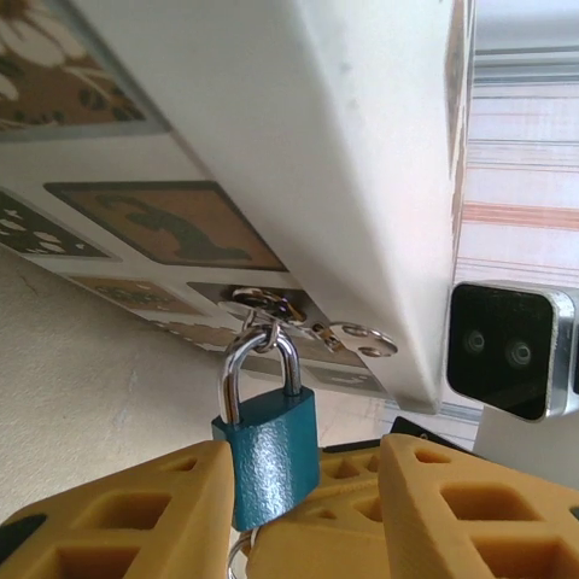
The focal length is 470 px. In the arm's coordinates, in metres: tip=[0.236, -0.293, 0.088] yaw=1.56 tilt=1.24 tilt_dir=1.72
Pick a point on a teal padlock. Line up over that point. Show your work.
Teal padlock: pixel (267, 440)
Spot straight below the gripper: (251, 446)
Offset right in the image ~ 0.003 m
Offset up in the image ~ 0.000 m
Image right, in the arm's axes = (cos(yaw), sin(yaw)) = (cos(1.56), sin(1.56)) = (0.011, 1.000)
Image up, in the arm's axes = (-sin(yaw), cos(yaw)) = (-1.000, 0.011)
Move = offset right * image right + offset up * image up = 0.003 * (0.011, 1.000) + 0.000 * (-1.000, 0.011) = (0.000, 0.003) m
Target = tip + move = (0.236, -0.293) + (0.000, 0.003) = (0.236, -0.290) m
Length of the move = sqrt(0.000**2 + 0.003**2) = 0.003 m
Lined up before moving (within 0.02 m)? 0.003 < 0.02, so yes
